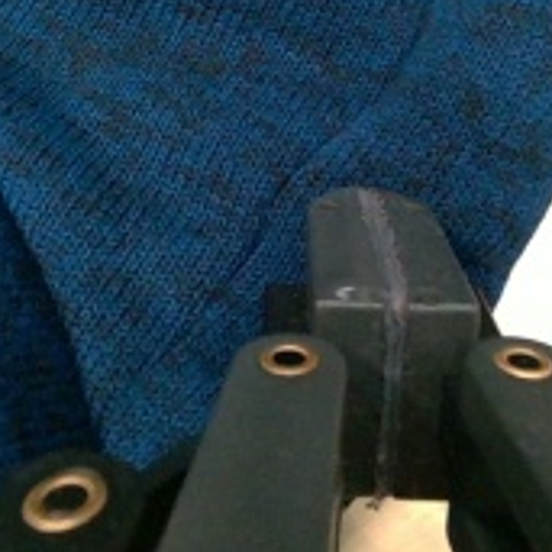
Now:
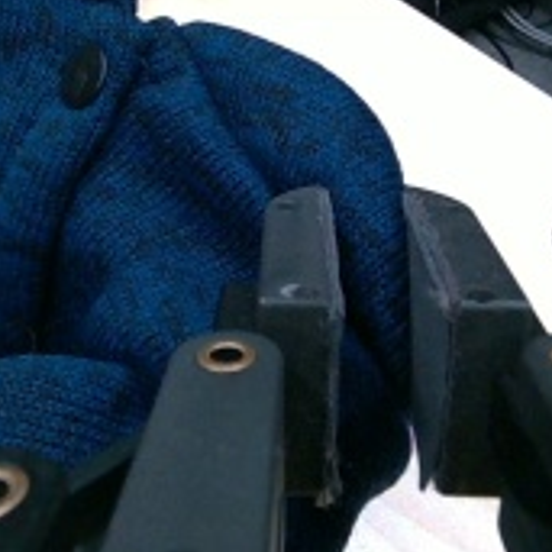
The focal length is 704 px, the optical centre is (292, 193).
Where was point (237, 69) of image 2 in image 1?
moved
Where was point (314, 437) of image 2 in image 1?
on the gripper
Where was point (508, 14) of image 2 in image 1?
out of view
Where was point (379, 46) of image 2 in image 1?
out of view
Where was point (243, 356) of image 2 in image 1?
on the gripper
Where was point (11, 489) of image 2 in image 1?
on the gripper
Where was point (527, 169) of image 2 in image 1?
out of view
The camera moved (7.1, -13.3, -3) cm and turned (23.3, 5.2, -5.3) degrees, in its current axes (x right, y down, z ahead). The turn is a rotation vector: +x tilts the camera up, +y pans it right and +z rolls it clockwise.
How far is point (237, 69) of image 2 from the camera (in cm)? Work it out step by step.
Match in image 1: it moved, so can't triangulate
Depth ≈ 11.2 cm
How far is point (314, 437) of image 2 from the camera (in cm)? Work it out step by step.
Match in image 1: it moves with the camera, so can't triangulate
Depth ≈ 7.2 cm
